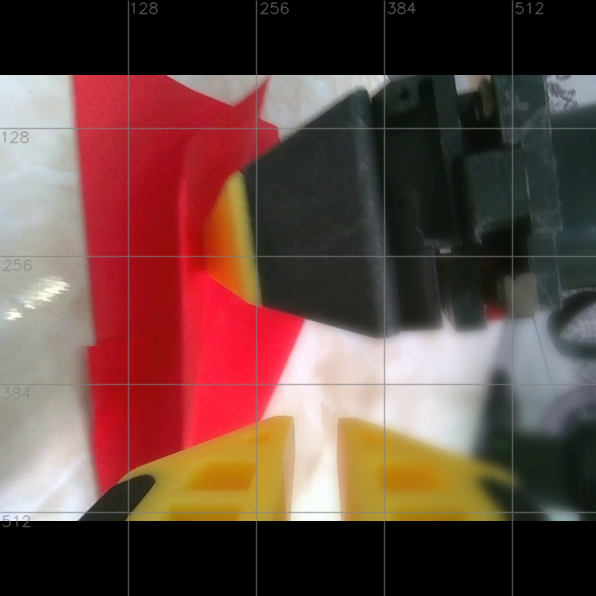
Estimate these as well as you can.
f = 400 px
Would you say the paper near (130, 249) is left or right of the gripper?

left

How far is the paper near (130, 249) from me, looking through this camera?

about 5.1 inches

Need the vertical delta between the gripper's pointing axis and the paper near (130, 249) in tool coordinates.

1.1 inches up

